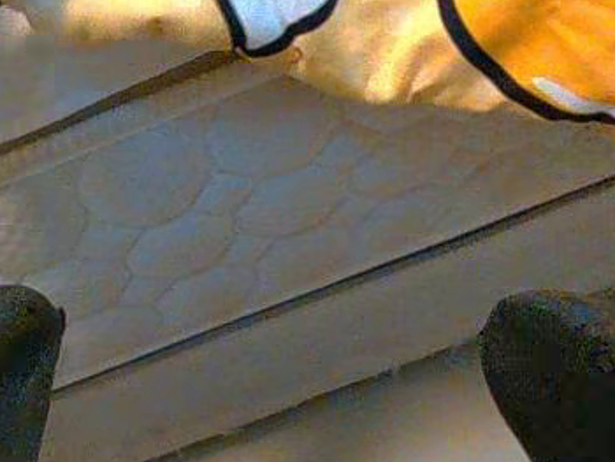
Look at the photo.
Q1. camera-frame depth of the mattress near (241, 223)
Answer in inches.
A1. 15.5 inches

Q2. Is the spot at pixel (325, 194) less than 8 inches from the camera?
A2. No

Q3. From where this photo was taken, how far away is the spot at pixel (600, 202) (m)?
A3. 0.517 metres

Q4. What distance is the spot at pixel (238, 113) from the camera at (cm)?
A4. 32.3 centimetres

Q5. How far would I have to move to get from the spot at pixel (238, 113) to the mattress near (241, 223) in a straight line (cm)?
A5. 8.5 centimetres

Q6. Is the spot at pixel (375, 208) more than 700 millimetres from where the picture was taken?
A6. No

